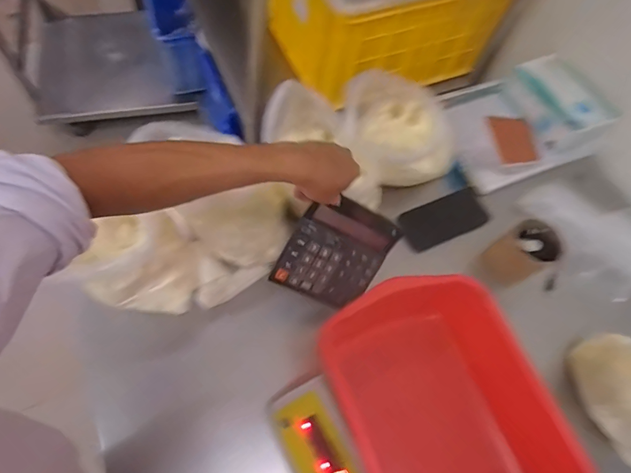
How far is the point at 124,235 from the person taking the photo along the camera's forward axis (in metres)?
0.564

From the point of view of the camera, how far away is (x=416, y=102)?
73.3cm

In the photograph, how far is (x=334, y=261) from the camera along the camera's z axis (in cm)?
58.1

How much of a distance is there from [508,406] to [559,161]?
0.584m

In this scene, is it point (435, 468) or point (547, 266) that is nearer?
point (435, 468)

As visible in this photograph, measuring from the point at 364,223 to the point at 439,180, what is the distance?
31.9 centimetres

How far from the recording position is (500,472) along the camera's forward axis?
0.482 m

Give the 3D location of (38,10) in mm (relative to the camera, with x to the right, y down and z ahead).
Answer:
(-1305, -1064, 1783)

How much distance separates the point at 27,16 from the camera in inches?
67.92

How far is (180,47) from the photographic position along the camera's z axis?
1.484 m

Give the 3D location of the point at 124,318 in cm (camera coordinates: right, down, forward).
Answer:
(-28.9, 12.4, 58.3)

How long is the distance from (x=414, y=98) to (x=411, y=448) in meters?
0.558

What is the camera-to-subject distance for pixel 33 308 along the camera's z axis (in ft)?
1.656

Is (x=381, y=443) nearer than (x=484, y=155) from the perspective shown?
Yes

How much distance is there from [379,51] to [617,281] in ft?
2.077

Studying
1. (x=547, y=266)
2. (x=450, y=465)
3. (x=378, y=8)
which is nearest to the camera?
(x=450, y=465)

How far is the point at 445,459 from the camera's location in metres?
0.512

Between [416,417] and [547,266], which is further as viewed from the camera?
[547,266]

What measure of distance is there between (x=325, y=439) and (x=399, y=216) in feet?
1.359

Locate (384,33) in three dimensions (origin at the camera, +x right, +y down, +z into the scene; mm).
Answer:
(140, -422, 848)

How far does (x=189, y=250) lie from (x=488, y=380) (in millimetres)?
464

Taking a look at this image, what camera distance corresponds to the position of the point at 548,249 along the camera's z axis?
690 mm

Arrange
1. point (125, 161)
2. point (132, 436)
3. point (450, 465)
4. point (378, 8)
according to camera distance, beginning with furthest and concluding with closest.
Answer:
point (378, 8), point (132, 436), point (450, 465), point (125, 161)
